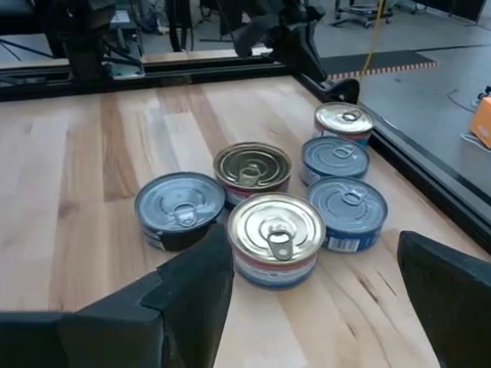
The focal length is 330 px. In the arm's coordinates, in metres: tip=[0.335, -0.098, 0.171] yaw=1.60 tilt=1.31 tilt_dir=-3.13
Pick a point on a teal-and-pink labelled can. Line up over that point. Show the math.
Teal-and-pink labelled can: pixel (342, 121)
Going straight down, the gripper lands: below the image
Error right in the image ≈ 0.072 m
Error up in the image ≈ 0.352 m
Image right, in the arm's axes = (cos(yaw), sin(yaw)) = (cos(1.60), sin(1.60)) = (-0.029, 1.000)
Image up, in the arm's axes = (-sin(yaw), cos(yaw)) = (-1.000, -0.029)
Move = error right × image right + error up × image up = 0.072 × (-0.029, 1.000) + 0.352 × (-1.000, -0.029) = (-0.354, 0.062) m
Target = tip + move = (0.335, -0.098) + (-0.354, 0.062) = (-0.019, -0.036) m
Length of the move = √((-0.354)² + 0.062²) = 0.359 m
Lined up before the move (within 0.02 m)? 0.359 ≥ 0.02, so no
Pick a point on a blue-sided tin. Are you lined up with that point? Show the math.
Blue-sided tin: pixel (349, 202)
Going straight down, the gripper lands: below the image
Error right in the image ≈ 0.063 m
Error up in the image ≈ 0.192 m
Image right, in the arm's axes = (cos(yaw), sin(yaw)) = (cos(1.60), sin(1.60)) = (-0.029, 1.000)
Image up, in the arm's axes = (-sin(yaw), cos(yaw)) = (-1.000, -0.029)
Move = error right × image right + error up × image up = 0.063 × (-0.029, 1.000) + 0.192 × (-1.000, -0.029) = (-0.194, 0.057) m
Target = tip + move = (0.335, -0.098) + (-0.194, 0.057) = (0.141, -0.041) m
Length of the move = √((-0.194)² + 0.057²) = 0.202 m
Lined up (within 0.02 m)? 0.202 ≥ 0.02, so no
